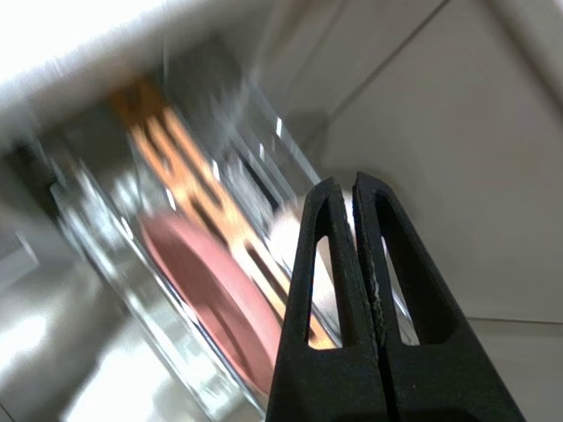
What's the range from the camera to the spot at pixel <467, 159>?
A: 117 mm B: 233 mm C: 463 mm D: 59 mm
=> C
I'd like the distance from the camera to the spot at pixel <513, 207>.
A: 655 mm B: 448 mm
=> B
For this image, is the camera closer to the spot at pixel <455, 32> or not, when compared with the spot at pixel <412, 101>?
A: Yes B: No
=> A
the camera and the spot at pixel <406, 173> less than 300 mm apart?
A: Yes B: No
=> B
